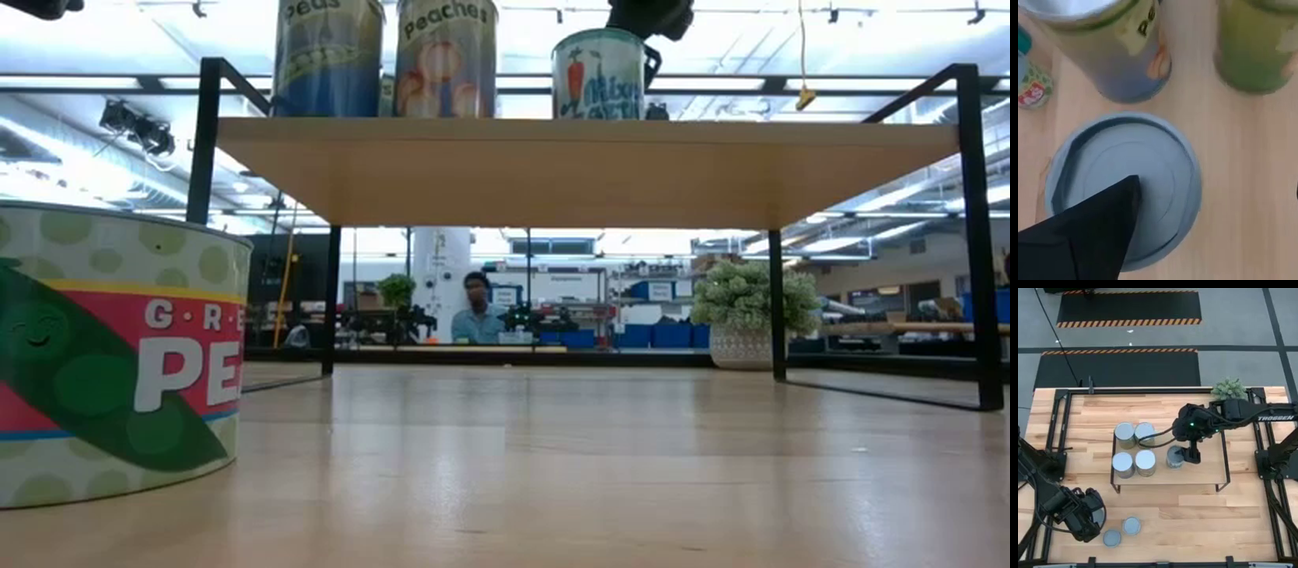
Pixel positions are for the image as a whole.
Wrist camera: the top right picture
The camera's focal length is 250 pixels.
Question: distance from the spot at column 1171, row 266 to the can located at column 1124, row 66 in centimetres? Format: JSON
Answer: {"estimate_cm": 13.4}

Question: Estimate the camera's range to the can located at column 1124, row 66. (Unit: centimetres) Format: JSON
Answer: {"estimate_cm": 15.7}

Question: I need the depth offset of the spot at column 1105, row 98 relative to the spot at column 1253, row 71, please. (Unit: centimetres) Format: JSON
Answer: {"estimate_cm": 4.9}

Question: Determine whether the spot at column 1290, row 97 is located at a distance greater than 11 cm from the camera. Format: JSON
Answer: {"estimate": true}

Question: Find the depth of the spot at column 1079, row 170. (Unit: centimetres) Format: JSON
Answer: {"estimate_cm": 12.4}

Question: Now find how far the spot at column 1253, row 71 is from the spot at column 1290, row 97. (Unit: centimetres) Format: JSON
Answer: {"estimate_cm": 4.8}

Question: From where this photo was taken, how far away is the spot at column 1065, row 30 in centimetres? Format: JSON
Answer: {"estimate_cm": 12.6}

